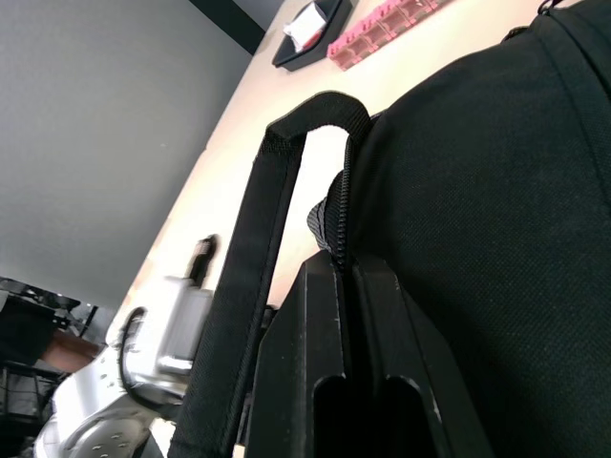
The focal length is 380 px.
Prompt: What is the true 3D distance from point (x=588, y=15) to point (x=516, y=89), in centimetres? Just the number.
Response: 5.2

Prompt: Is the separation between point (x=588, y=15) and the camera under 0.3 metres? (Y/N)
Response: Y

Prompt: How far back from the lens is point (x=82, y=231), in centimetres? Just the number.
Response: 66.7

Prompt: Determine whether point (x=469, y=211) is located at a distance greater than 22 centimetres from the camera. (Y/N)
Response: N

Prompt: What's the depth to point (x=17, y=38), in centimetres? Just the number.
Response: 56.6

